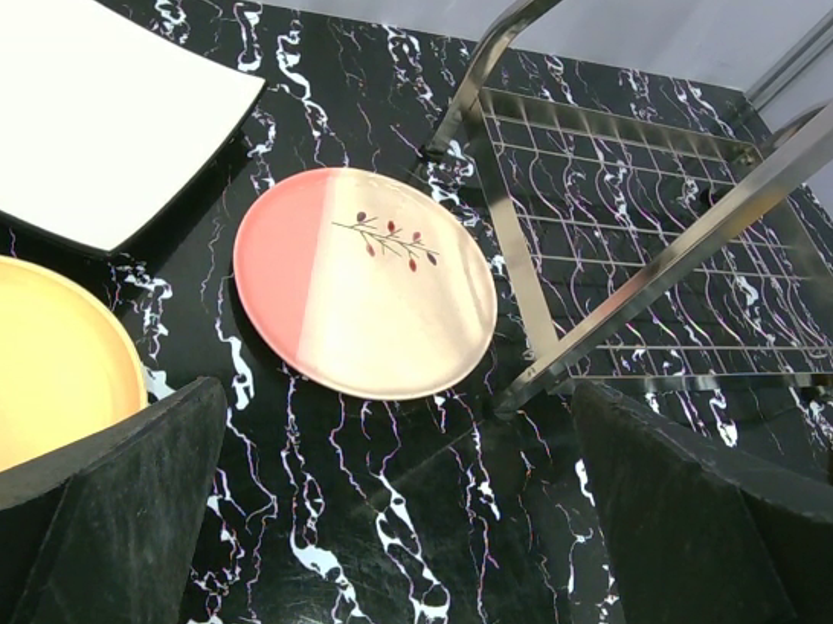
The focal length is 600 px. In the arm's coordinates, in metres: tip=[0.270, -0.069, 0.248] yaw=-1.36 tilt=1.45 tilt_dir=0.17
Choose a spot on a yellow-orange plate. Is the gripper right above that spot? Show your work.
Yellow-orange plate: pixel (31, 368)
Going straight down, the gripper lands at: (258, 564)
Gap right in the image ≈ -0.145 m
Gap up in the image ≈ 0.091 m
Image right, in the arm's axes = (cos(yaw), sin(yaw)) = (cos(-1.36), sin(-1.36)) = (0.209, -0.978)
Image up, in the arm's axes = (-sin(yaw), cos(yaw)) = (0.978, 0.209)
Move = gap right × image right + gap up × image up = -0.145 × (0.209, -0.978) + 0.091 × (0.978, 0.209) = (0.059, 0.161) m
Target = tip + move = (0.270, -0.069) + (0.059, 0.161) = (0.329, 0.092) m
Length of the move = √(0.059² + 0.161²) = 0.171 m
Lined up (within 0.02 m)? 0.171 ≥ 0.02, so no
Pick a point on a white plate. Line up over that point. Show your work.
White plate: pixel (70, 121)
Going straight down, the gripper lands at: (258, 564)
Gap right in the image ≈ -0.177 m
Gap up in the image ≈ 0.273 m
Image right, in the arm's axes = (cos(yaw), sin(yaw)) = (cos(-1.36), sin(-1.36)) = (0.209, -0.978)
Image up, in the arm's axes = (-sin(yaw), cos(yaw)) = (0.978, 0.209)
Move = gap right × image right + gap up × image up = -0.177 × (0.209, -0.978) + 0.273 × (0.978, 0.209) = (0.230, 0.230) m
Target = tip + move = (0.270, -0.069) + (0.230, 0.230) = (0.500, 0.161) m
Length of the move = √(0.230² + 0.230²) = 0.325 m
Already lined up (within 0.02 m)? 0.325 ≥ 0.02, so no
